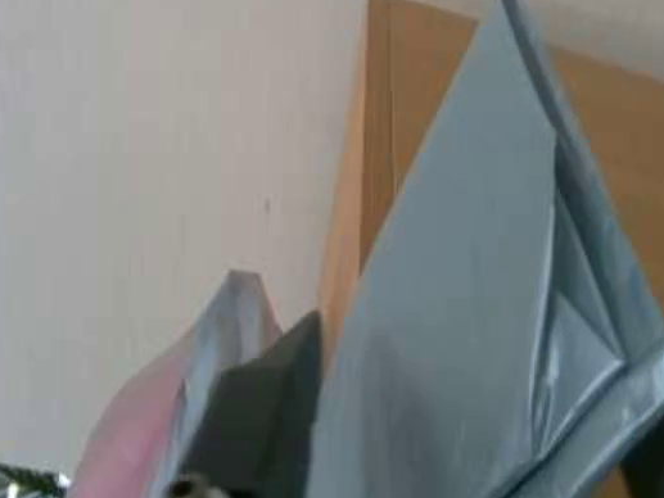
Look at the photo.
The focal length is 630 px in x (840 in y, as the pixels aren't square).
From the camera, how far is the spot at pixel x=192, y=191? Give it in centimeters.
About 50.3 centimeters.
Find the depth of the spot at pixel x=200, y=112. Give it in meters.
About 0.477 meters.
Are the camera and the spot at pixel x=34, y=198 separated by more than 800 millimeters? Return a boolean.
False
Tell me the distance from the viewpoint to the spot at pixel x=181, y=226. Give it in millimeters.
About 515 millimeters.
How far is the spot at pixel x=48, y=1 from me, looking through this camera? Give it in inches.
About 17.8 inches.
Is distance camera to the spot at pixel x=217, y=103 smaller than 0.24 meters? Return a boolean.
False
